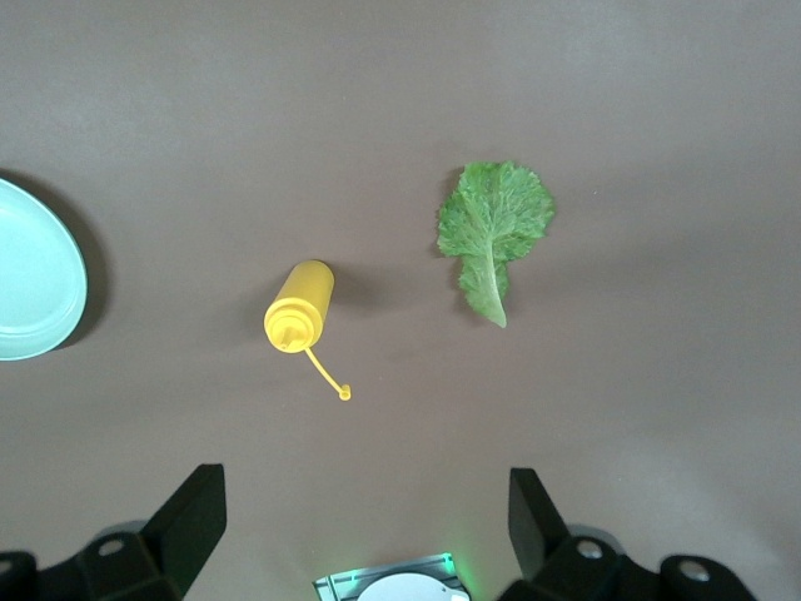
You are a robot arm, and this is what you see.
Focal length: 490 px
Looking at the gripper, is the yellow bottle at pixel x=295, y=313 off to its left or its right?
left

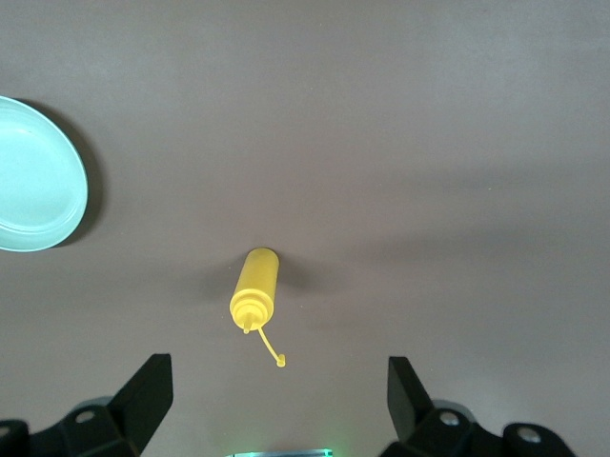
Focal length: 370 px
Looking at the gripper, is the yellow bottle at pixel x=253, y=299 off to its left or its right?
left

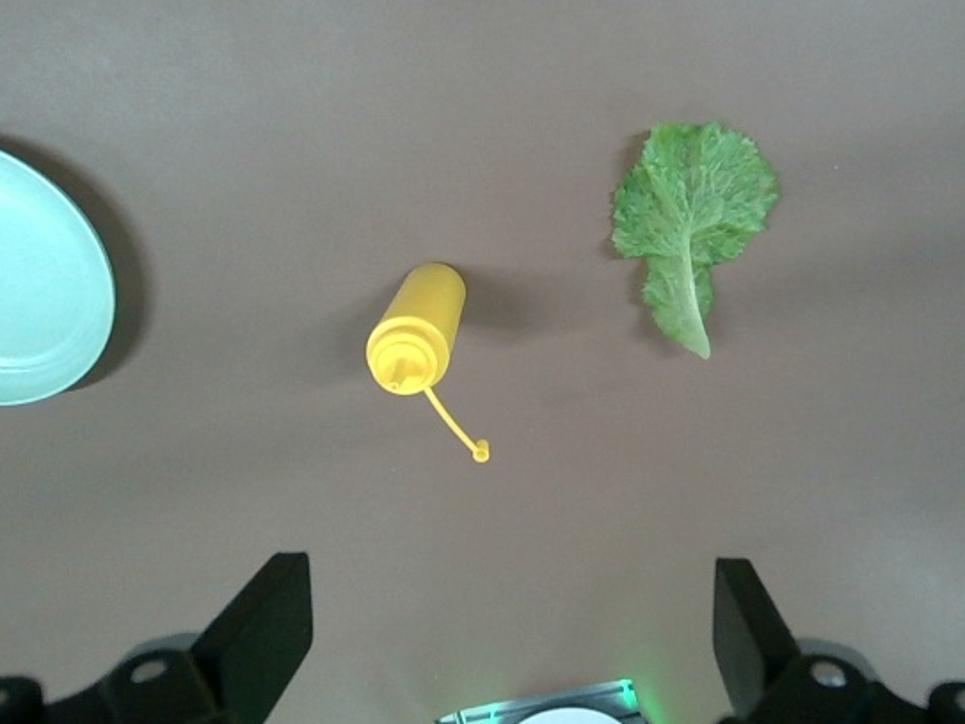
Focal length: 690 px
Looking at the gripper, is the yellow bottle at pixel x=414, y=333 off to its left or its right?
left

